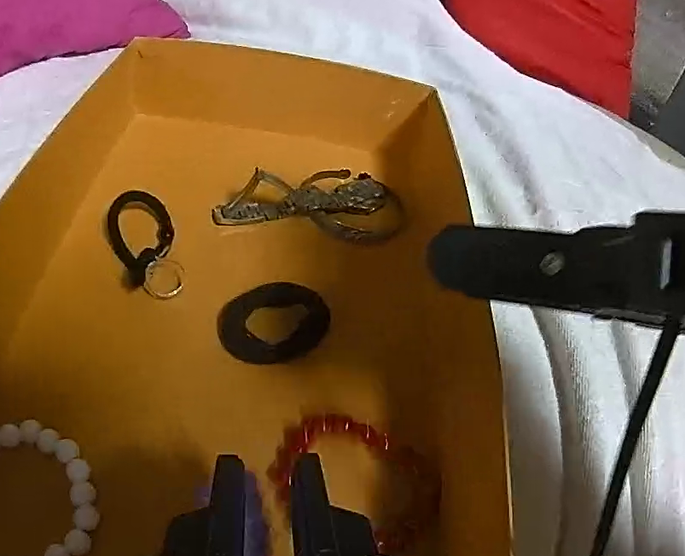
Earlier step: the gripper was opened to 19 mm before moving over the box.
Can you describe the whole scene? An open box sits on a rumpled white cloth with several bracelets and band-like accessories spread out inside it. Dark gripper fingers reach in from the bottom edge, and another black device with a cable comes in from the right. Brightly coloured fabric items lie near the top corners.
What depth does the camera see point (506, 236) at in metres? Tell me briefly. Depth: 0.130 metres.
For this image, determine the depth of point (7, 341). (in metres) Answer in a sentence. The camera is 0.193 metres from point (7, 341).
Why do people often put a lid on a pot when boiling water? A lid traps heat, so the water boils faster.
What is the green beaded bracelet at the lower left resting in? The beaded bracelet there is white, not green; it's in the box.
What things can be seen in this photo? An orange box holding a white beaded bracelet, a red bracelet, black bands, a clear ring, a tangled greyish item and something purple, with pink and red fabric items and dark gripper parts also in view.
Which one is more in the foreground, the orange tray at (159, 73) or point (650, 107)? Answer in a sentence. The orange tray at (159, 73) sits closer.
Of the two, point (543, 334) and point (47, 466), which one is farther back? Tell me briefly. point (543, 334)
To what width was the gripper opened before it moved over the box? 19 mm
